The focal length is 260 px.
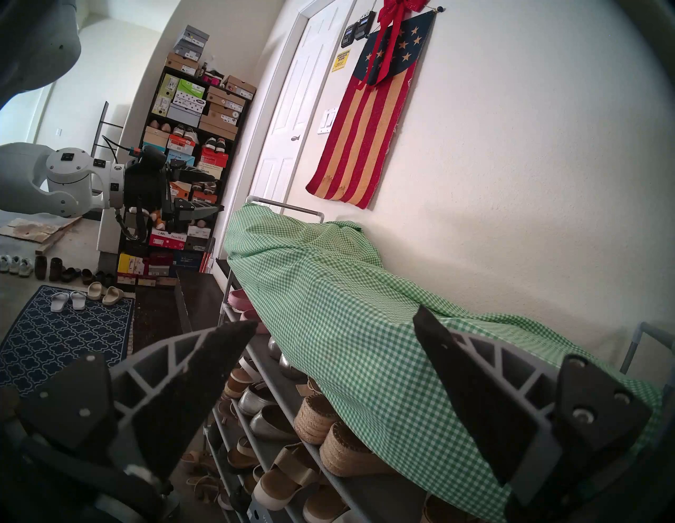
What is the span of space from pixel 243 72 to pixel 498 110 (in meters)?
2.372

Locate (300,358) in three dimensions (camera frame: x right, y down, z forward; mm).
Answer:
(-45, 136, 334)

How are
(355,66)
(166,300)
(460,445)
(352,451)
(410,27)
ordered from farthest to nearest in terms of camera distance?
(166,300) > (355,66) > (410,27) > (352,451) > (460,445)

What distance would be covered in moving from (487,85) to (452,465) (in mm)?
741

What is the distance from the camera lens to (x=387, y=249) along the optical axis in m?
0.712

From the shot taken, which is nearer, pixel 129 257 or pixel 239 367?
pixel 239 367

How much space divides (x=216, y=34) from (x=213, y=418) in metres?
2.790

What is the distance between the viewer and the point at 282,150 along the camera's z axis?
1.586 metres

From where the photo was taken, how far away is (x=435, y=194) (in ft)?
2.046

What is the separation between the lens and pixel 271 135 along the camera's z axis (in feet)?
5.929

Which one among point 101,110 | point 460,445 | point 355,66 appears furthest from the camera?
point 101,110

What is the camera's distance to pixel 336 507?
39.2 centimetres

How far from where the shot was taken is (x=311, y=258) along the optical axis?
40.9 cm

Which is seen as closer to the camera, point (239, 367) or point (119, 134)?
point (239, 367)

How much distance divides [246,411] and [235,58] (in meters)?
2.657

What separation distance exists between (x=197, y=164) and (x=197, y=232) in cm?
56.6

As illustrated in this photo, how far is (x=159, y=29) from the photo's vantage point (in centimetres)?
312.2

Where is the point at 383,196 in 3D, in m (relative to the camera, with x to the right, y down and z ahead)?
(0.147, -0.176, 0.756)

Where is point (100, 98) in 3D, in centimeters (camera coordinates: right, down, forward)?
(-358.2, -240.7, 305.1)

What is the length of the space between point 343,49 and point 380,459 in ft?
4.810

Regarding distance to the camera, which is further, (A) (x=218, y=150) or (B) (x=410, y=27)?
(A) (x=218, y=150)

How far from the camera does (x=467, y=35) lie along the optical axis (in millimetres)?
597

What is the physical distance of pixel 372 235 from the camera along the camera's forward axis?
76.5cm
